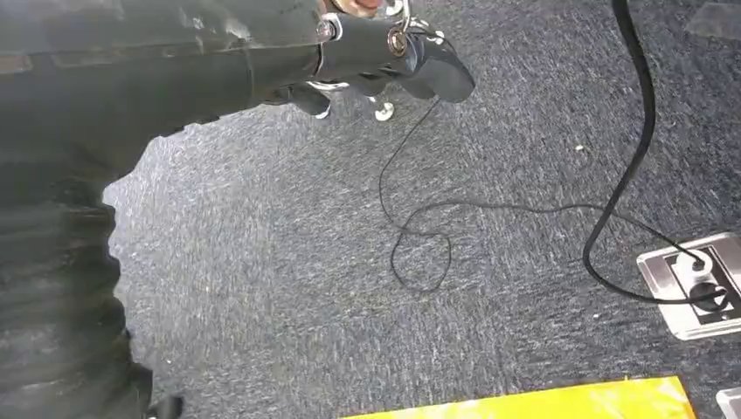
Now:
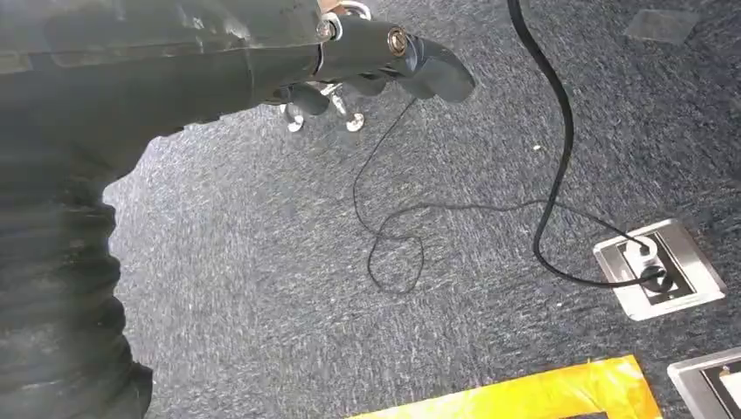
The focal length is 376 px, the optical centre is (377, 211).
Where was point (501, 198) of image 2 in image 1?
[537, 199]
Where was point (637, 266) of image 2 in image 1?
[686, 281]
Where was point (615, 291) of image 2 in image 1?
[660, 307]
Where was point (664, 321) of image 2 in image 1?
[715, 343]
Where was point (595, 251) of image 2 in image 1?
[639, 262]
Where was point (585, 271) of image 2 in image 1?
[627, 283]
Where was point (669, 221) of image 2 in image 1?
[726, 235]
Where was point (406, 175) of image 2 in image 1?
[436, 170]
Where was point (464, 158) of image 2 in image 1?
[499, 154]
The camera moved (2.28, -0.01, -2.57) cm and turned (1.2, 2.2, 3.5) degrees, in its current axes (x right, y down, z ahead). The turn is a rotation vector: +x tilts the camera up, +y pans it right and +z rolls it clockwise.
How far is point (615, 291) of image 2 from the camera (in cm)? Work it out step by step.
Same point in image 1: (660, 307)
Lens distortion: small
With the camera's turn undone = (660, 307) rotated by (-1.2, -2.2, -3.5) degrees = (645, 296)
Parallax in x = 645 - 615 = 30 px
Pixels from centre = 645 - 377 = 268 px
Depth = (focal length × move right - pixels from centre × move ahead) / parallax = (376 × 2.28 - 268 × (-2.57)) / 30 = (857.28 - (-688.76)) / 30 = 1546.04 / 30 = 51.5 cm
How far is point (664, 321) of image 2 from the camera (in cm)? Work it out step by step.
Same point in image 1: (715, 343)
Lens distortion: small
With the camera's turn undone = (715, 343) rotated by (-1.2, -2.2, -3.5) degrees = (699, 327)
Parallax in x = 699 - 664 = 35 px
Pixels from centre = 699 - 377 = 322 px
Depth = (focal length × move right - pixels from centre × move ahead) / parallax = (376 × 2.28 - 322 × (-2.57)) / 35 = (857.28 - (-827.54)) / 35 = 1684.82 / 35 = 48.1 cm
